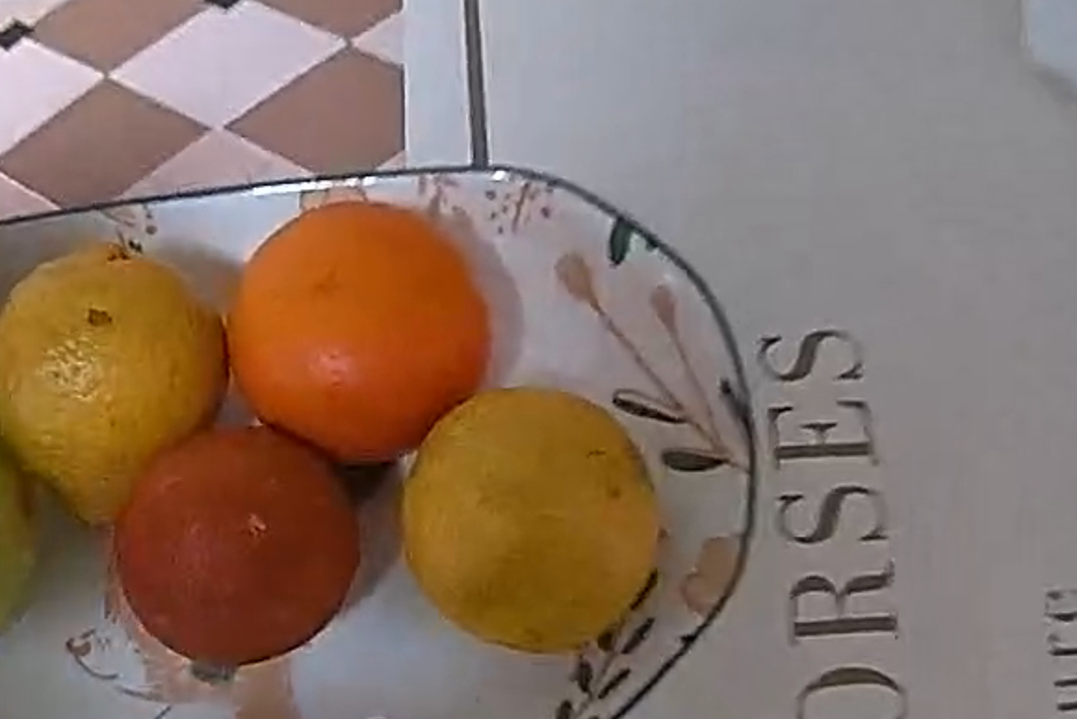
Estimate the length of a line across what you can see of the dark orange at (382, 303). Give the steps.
True size ≈ 6.0 cm
Endpoints: (262, 416), (451, 240)
Size in pixels = √((451 - 262)² + (416 - 240)²) = 258 px
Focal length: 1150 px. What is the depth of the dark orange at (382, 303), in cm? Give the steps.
Distance = focal length × true size / size in pixels = 1150 × 6.0 / 258 = 26.7 cm
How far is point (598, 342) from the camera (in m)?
0.292
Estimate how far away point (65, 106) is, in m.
0.358
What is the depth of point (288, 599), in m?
0.242
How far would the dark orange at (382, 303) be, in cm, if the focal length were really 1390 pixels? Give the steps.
Distance = focal length × true size / size in pixels = 1390 × 6.0 / 258 = 32.3 cm
